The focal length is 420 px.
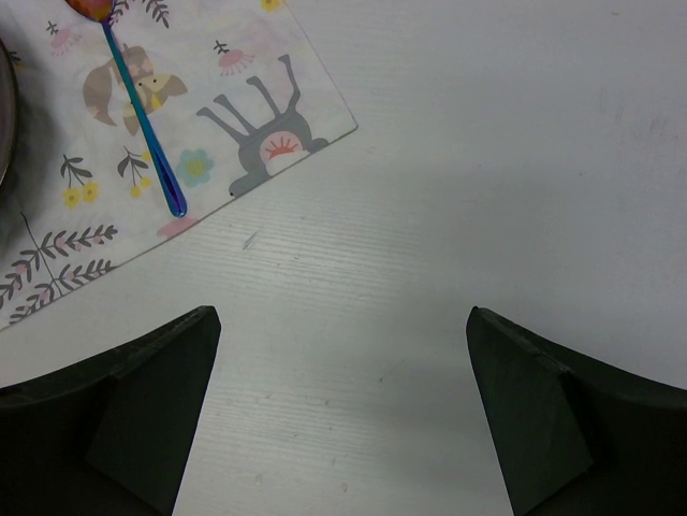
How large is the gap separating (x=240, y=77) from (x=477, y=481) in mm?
291

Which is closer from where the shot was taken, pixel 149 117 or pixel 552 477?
pixel 552 477

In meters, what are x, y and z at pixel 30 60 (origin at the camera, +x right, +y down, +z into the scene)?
(-0.221, -0.140, 0.299)

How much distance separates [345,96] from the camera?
10.69 inches

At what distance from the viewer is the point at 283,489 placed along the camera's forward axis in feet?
0.837

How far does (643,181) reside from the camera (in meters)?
0.246

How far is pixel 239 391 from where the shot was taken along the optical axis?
0.863ft

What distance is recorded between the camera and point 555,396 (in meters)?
0.086

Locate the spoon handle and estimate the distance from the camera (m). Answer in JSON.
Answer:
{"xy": [145, 118], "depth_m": 0.285}

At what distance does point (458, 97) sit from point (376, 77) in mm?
54

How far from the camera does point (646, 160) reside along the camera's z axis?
24.7 centimetres

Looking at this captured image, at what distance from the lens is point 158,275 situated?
0.905ft

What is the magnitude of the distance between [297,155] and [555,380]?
218 millimetres

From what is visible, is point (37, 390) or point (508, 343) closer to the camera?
point (37, 390)

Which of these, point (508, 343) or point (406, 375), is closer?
point (508, 343)

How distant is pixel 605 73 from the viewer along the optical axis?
0.254m

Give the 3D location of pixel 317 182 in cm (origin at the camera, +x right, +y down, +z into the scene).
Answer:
(-1.4, -4.7, 26.9)

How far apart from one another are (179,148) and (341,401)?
0.637ft
